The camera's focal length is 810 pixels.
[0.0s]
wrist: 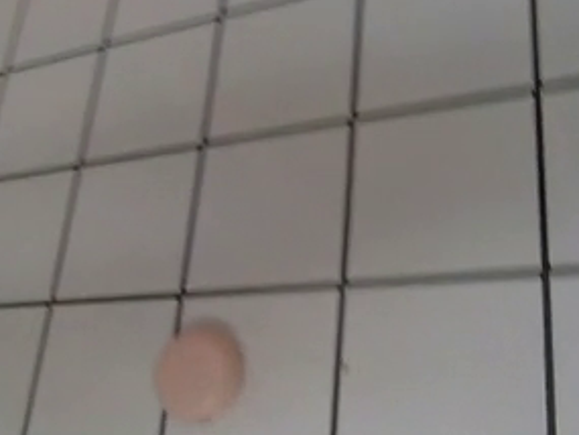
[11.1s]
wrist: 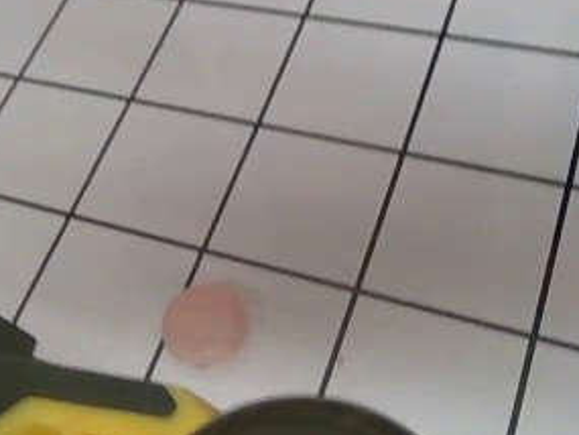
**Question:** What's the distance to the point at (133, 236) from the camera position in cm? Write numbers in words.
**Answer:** Fifty-two centimetres

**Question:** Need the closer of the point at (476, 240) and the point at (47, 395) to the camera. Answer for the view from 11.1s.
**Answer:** The point at (47, 395)

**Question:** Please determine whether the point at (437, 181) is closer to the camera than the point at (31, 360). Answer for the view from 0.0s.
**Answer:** Yes

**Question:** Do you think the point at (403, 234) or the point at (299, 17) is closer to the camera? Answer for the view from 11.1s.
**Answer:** The point at (403, 234)

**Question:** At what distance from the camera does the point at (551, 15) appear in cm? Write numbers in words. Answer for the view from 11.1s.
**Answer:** Fifty-six centimetres

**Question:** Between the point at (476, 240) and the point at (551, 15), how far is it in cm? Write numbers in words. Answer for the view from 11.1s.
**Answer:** Eighteen centimetres

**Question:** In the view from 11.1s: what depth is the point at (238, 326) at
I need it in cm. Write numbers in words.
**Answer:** Forty-six centimetres

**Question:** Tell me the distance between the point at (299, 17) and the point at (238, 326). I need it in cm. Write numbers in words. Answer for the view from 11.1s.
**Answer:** Twenty-five centimetres

